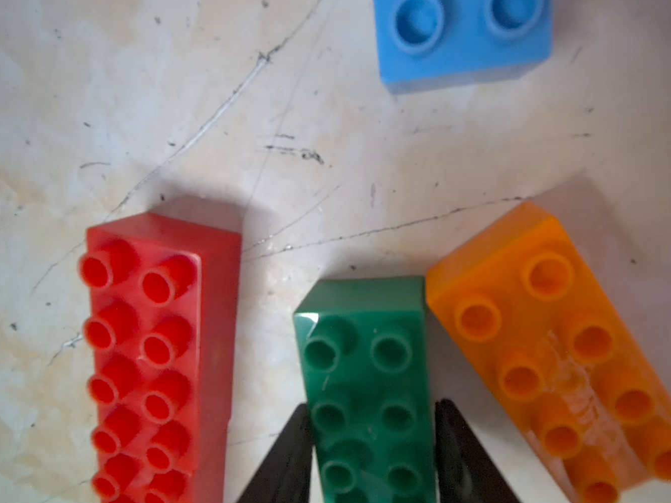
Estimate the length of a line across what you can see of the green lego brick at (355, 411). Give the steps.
Actual size ≈ 3.1 cm
Endpoints: (309, 415), (430, 407)
Size in the image = √((430 - 309)² + (415 - 407)²) = 121 px
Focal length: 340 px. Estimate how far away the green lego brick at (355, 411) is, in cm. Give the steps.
Depth = focal length × actual size / size in the image = 340 × 3.1 / 121 = 8.7 cm
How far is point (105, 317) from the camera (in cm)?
8.8
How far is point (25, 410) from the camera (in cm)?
13.4
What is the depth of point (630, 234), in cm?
8.7
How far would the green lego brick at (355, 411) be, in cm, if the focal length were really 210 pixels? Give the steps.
Depth = focal length × actual size / size in the image = 210 × 3.1 / 121 = 5.4 cm
